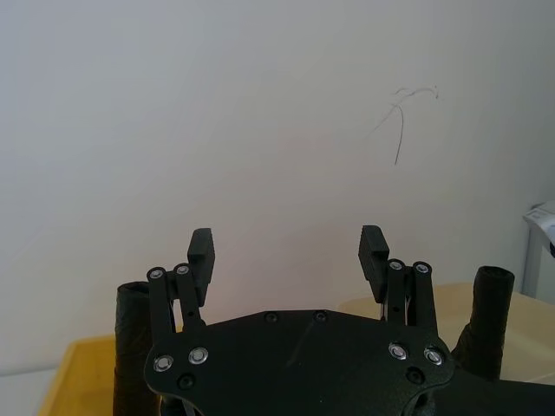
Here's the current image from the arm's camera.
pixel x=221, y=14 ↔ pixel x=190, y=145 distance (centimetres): 19.3
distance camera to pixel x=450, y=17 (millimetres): 629
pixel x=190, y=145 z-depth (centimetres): 50.0
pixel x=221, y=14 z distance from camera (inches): 19.2
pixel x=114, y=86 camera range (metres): 0.451
